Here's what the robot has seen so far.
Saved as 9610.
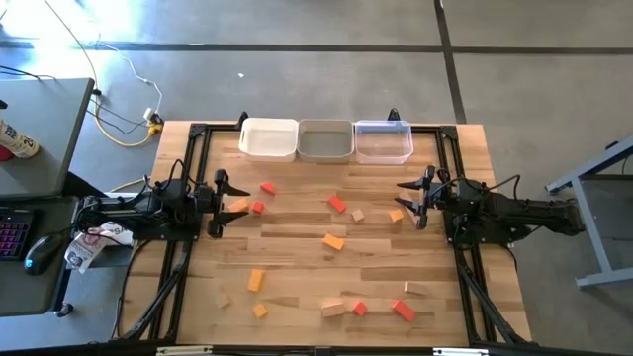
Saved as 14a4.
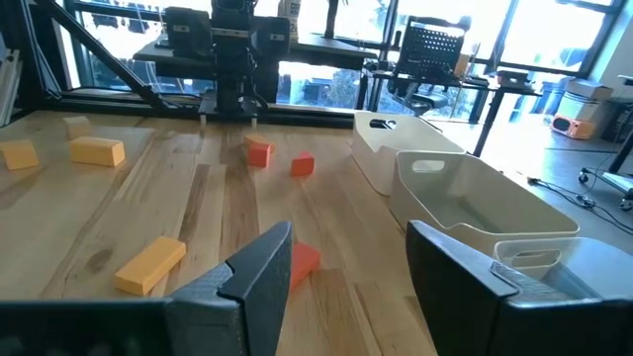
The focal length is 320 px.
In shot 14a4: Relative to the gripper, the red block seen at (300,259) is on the left.
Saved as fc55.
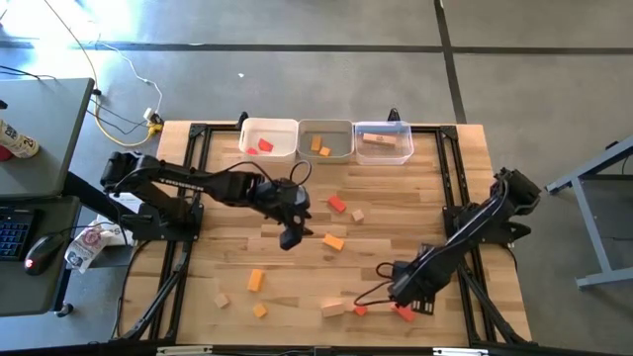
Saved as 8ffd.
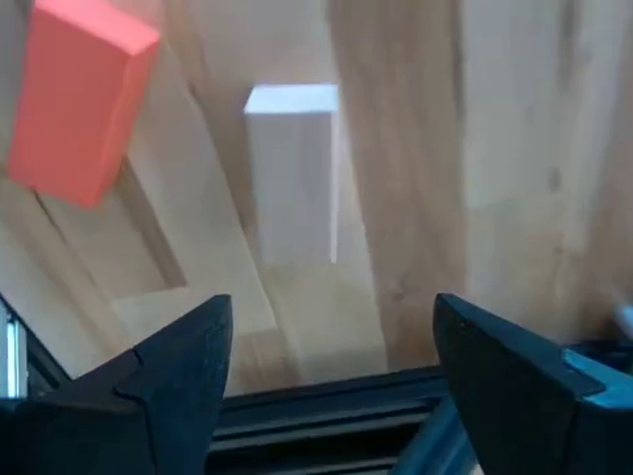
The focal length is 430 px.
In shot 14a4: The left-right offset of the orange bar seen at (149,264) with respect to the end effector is seventeen centimetres left.
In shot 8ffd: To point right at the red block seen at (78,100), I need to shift eight centimetres left and five centimetres up.
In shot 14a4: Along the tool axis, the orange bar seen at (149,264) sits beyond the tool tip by fifteen centimetres.
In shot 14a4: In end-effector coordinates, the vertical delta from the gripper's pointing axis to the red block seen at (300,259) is thirteen centimetres down.
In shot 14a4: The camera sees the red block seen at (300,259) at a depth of thirty-three centimetres.
